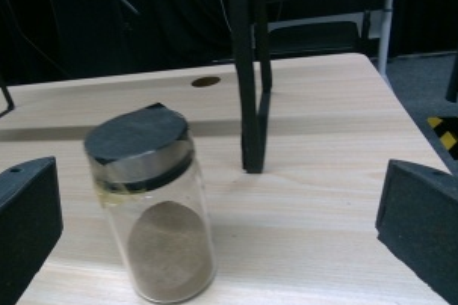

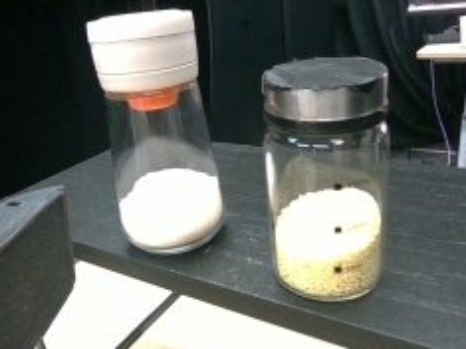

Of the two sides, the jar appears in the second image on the right.
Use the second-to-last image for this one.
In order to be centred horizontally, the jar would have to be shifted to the right.
